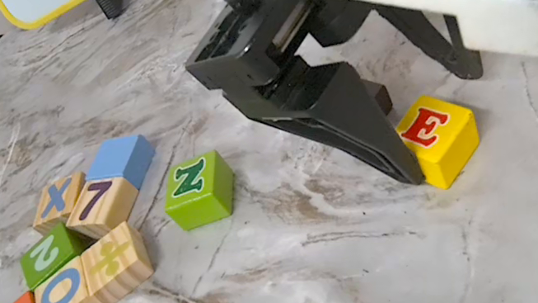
Where should a text box go to avoid covering the block located at (x=437, y=129), left or right?
Answer:
left
Say the block located at (x=437, y=129) is blown rightward. Does it drift toward the edge or the middle of the image?
Answer:
the edge
